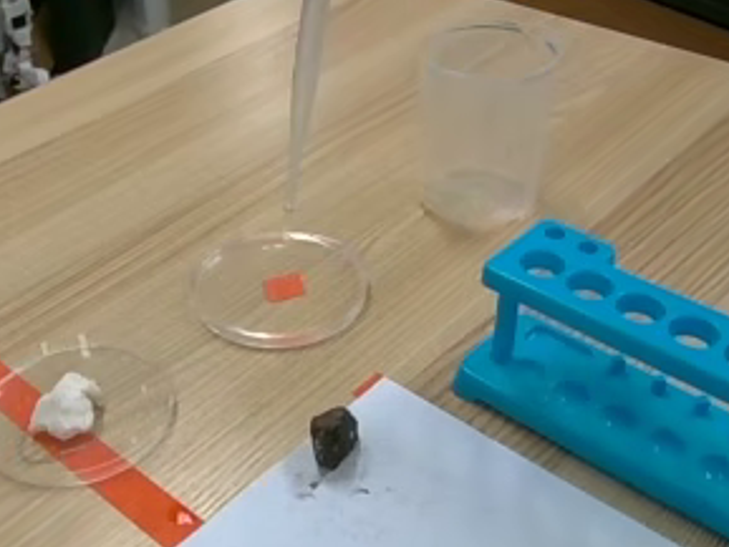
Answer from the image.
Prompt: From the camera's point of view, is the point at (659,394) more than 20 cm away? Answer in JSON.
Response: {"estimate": true}

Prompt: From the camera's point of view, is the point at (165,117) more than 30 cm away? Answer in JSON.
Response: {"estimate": true}

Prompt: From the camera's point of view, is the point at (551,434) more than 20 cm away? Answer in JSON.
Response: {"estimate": true}

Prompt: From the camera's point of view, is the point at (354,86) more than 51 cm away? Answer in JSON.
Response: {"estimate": true}

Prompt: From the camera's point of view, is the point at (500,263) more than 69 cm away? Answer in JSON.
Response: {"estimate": false}

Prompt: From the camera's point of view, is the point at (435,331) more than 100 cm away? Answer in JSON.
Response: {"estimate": false}

